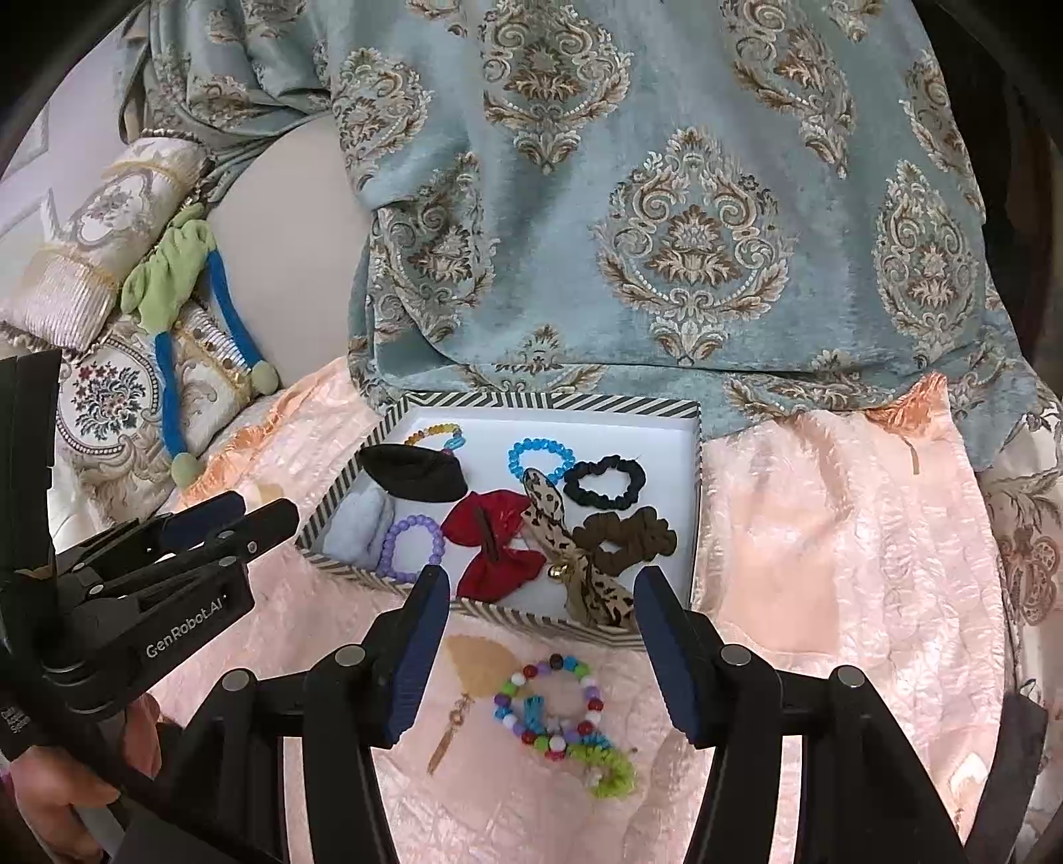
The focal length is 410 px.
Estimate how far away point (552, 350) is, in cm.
46.3
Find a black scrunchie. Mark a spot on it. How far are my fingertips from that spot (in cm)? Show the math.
Where the fingertips would meet: at (539, 584), depth ≈ 12.9 cm
Black scrunchie: at (629, 466), depth ≈ 34.7 cm
Ahead = object depth - fingertip depth = 34.7 - 12.9 = 21.8 cm
Right of the fingertips ≈ 8.0 cm
Down from the fingertips ≈ -4.1 cm
Total distance = sqrt(ahead^2 + right^2 + down^2) = sqrt(21.8^2 + 8.0^2 + (-4.1)^2) = 23.6 cm
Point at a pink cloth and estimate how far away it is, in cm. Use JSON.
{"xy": [832, 556], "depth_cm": 25.4}
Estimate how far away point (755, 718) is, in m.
0.06
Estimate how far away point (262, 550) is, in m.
0.14
